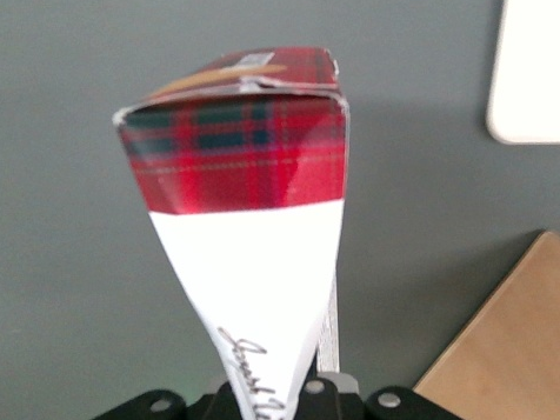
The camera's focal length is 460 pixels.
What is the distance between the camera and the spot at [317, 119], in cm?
8.2 cm
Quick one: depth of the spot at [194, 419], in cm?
11.3 cm
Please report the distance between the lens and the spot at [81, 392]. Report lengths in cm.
69.9 cm
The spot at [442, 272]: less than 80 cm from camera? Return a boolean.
True
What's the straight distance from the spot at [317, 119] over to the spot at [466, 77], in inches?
18.3 in
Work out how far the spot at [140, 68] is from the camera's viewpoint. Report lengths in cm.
49.6 cm
